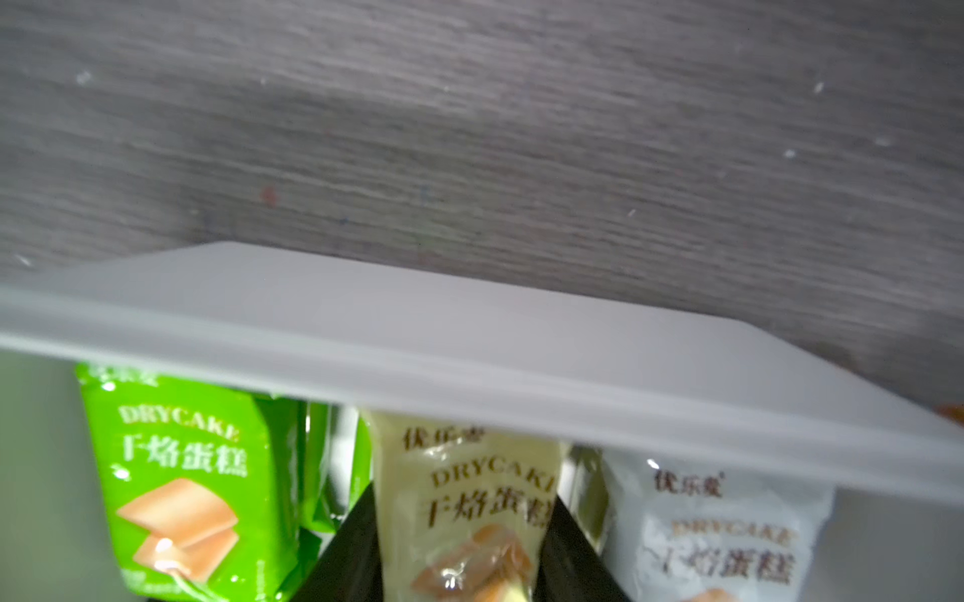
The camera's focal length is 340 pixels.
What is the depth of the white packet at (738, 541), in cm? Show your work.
Physical size ≈ 4.3 cm
Opposite edges: (614, 523), (814, 553)
Apparent size = √((814 − 614)² + (553 − 523)²) = 202 px
Depth = focal length × physical size ÷ apparent size = 340 × 4.3 ÷ 202 = 7.2 cm
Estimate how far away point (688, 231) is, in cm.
9.1
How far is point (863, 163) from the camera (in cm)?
8.4
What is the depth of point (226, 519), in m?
0.080
